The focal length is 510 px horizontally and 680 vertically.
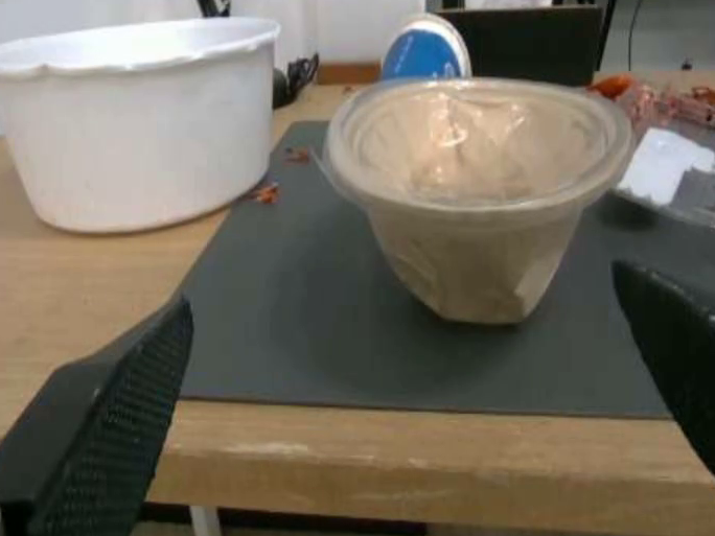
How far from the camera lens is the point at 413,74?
0.426 m

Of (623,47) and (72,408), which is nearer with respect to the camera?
(72,408)

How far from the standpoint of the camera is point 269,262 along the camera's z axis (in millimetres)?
316

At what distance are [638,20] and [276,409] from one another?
293.3cm

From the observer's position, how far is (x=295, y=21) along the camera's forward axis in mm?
777

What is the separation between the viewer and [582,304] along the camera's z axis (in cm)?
26.5

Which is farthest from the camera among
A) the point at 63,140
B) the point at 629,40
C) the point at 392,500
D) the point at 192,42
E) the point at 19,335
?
the point at 629,40

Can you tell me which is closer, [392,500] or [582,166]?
[392,500]

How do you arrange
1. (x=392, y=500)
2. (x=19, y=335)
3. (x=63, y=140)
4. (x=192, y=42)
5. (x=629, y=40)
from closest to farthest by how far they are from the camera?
(x=392, y=500)
(x=19, y=335)
(x=63, y=140)
(x=192, y=42)
(x=629, y=40)

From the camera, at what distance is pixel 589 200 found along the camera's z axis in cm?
18.8

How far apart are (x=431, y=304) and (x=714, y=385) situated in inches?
6.73

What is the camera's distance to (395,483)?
0.192 meters

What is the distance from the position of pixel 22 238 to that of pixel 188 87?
0.154m

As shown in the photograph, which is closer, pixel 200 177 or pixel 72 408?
pixel 72 408

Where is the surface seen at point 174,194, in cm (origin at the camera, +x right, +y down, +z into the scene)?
(-12.7, -3.8, 35.3)

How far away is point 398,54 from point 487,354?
0.883 feet

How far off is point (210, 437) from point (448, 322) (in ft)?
0.396

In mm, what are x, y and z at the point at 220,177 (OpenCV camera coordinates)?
(-100, -50, 370)

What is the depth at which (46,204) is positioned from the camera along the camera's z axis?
0.353m

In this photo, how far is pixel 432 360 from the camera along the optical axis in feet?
0.770

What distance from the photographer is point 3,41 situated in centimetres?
82.5

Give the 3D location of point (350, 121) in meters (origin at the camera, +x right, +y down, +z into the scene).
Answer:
(-0.004, -0.060, 0.278)

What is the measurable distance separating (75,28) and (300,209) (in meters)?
0.648
